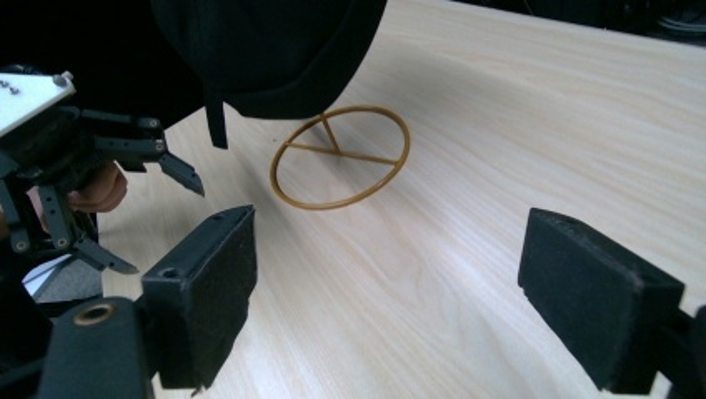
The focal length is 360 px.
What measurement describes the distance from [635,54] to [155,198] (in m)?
0.56

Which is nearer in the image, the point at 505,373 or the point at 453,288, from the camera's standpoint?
the point at 505,373

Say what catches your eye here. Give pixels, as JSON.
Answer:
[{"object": "gold wire ring", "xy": [340, 157]}]

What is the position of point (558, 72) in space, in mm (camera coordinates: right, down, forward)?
(219, -135, 382)

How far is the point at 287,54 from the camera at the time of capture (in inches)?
8.68

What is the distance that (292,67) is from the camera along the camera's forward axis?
8.81 inches

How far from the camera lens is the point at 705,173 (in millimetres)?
260

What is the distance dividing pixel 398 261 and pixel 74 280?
5.344 feet

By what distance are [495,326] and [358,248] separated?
123mm

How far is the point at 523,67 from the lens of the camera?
40.4 cm

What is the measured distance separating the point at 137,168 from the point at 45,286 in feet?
5.21

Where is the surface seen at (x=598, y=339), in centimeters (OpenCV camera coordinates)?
(4.9, 2.8, 7.2)

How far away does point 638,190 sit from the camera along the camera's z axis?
0.27 meters

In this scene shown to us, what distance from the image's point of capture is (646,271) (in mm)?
65

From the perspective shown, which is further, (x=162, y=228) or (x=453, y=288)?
(x=162, y=228)

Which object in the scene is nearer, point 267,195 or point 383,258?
point 383,258

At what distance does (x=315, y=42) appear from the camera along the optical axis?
8.71 inches

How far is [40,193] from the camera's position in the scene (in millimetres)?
257
